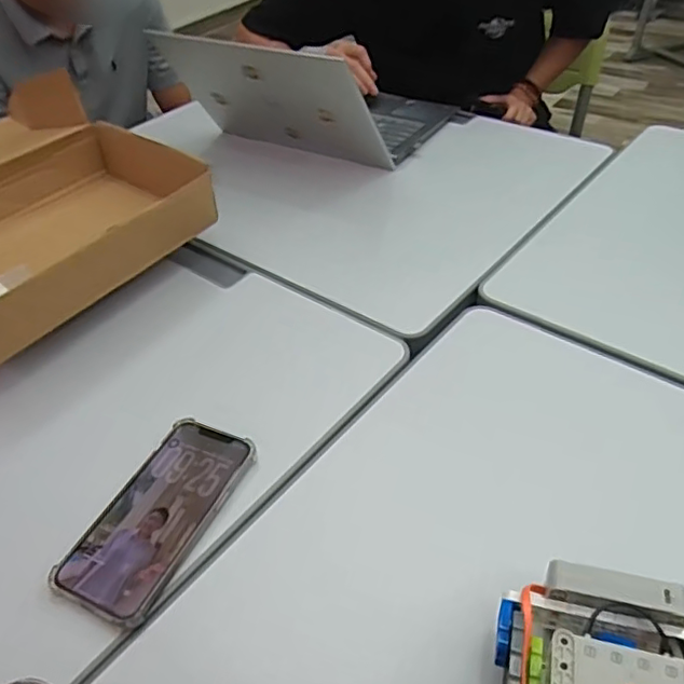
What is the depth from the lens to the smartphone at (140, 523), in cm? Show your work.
Opposite edges: (214, 428), (87, 609)
Actual size across the line of sight ≈ 17.1 cm
Size in the image = √((214 − 87)² + (609 − 428)²) = 221 px
Focal length ≈ 620 px
Depth = focal length × actual size / size in the image = 620 × 17.1 / 221 = 48.0 cm
